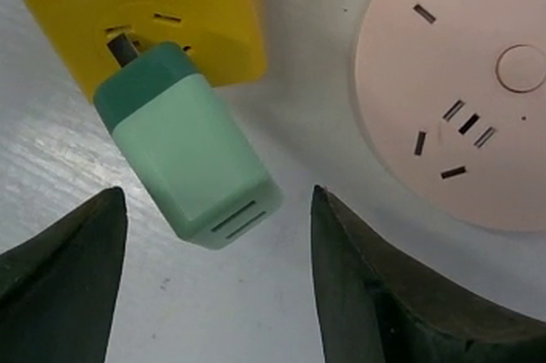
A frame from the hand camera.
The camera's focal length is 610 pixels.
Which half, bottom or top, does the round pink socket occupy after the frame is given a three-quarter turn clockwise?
Top.
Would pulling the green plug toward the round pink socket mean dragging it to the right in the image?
Yes.
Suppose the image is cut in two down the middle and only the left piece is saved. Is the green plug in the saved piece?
Yes.
